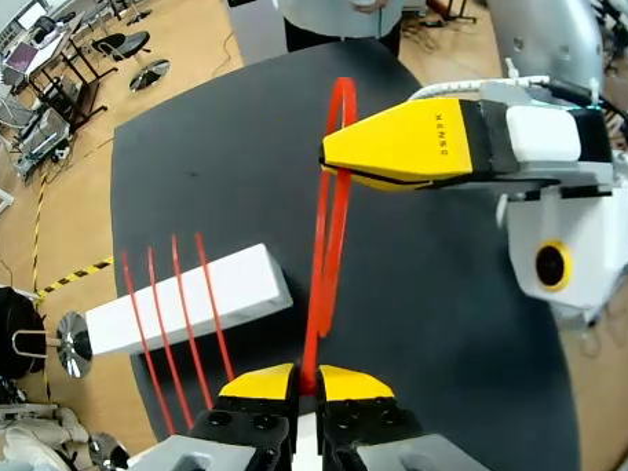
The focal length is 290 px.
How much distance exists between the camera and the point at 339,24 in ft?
1.998

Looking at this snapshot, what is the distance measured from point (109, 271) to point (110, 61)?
2389mm

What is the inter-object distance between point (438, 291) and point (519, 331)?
0.163m

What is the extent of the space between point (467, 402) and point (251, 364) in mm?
324

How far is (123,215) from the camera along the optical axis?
0.476 m

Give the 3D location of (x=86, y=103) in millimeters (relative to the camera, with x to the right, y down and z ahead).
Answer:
(-1999, -1175, 1789)

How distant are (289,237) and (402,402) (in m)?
0.294

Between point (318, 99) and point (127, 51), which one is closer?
point (318, 99)

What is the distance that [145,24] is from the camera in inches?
89.56

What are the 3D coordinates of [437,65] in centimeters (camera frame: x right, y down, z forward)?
(85.6, -118.5, 164.9)

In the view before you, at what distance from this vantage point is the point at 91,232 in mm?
1385

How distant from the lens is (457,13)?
186.0cm

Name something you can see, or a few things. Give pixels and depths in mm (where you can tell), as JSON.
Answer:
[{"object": "red tape", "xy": [331, 233]}, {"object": "black table", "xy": [456, 316], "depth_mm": 380}, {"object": "white box", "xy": [243, 288], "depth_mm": 305}]

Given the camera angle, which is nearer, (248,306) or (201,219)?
(248,306)

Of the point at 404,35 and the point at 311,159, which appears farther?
the point at 404,35

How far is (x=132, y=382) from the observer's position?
3.597 feet

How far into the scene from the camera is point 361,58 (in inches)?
22.45

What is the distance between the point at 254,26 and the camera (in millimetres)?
1284
